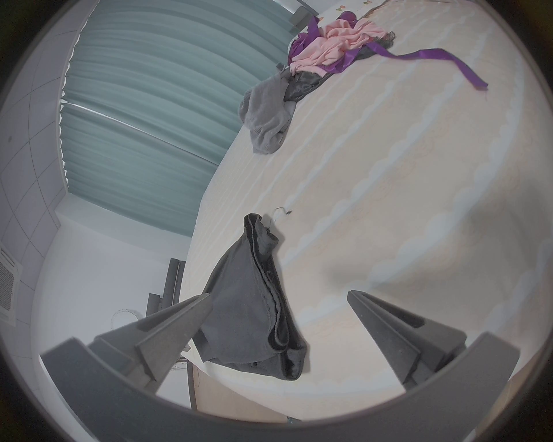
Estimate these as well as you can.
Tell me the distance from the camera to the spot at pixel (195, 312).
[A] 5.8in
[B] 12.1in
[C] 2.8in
[C]
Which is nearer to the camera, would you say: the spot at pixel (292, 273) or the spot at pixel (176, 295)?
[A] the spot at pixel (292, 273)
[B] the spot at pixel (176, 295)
[A]
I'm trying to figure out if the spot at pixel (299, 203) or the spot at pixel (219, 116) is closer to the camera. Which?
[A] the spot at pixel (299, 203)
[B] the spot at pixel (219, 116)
[A]
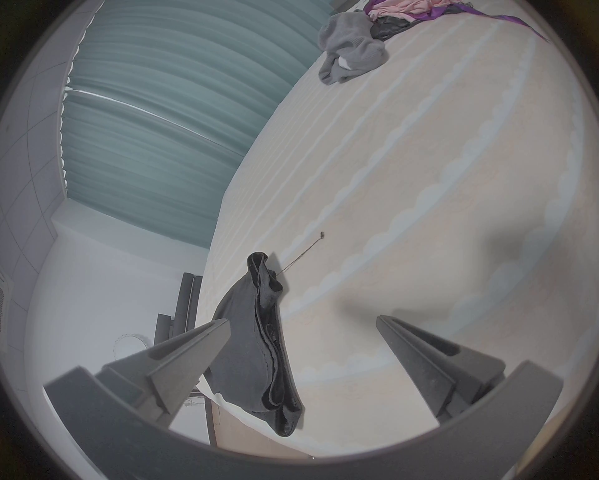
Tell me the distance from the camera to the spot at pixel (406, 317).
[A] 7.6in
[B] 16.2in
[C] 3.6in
[C]
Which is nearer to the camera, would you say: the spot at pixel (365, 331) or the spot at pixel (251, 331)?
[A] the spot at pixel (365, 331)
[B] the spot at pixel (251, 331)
[A]
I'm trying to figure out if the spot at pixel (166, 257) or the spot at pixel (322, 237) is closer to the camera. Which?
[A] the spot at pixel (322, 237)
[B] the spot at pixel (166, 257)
[A]
